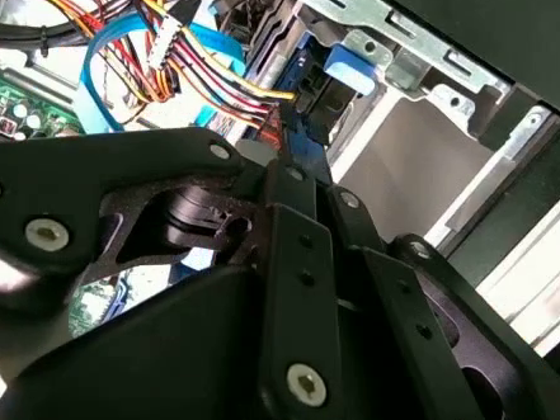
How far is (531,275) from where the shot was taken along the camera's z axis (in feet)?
1.37

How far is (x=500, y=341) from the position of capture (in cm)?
10.3

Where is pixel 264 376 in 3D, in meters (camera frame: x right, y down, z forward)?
(-0.002, 0.021, 0.064)

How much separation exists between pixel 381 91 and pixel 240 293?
0.372 ft

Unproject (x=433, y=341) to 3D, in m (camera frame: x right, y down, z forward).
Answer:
(0.025, 0.022, 0.086)

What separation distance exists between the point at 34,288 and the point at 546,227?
0.41 m

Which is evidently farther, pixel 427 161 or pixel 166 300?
pixel 427 161

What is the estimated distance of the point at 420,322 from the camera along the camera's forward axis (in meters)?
0.09

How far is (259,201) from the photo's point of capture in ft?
0.37

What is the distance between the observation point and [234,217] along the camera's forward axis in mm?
113

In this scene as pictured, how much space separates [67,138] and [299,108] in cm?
9.5

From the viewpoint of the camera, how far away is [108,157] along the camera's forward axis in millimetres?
89

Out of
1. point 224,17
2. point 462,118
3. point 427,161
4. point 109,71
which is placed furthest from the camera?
point 109,71

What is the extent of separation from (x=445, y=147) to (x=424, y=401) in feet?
0.58

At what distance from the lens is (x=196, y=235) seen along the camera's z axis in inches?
4.35

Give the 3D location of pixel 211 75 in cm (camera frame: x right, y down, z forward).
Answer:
(-2.2, -4.4, 16.1)

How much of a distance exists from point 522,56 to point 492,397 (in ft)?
0.33

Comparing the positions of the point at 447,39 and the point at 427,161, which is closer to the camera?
the point at 447,39

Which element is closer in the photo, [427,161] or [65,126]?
[427,161]

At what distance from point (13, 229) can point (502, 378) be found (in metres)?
0.09

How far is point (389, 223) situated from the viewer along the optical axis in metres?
0.26

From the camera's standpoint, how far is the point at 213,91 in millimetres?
165

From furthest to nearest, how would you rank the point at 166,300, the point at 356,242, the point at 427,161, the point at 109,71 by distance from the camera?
1. the point at 109,71
2. the point at 427,161
3. the point at 356,242
4. the point at 166,300
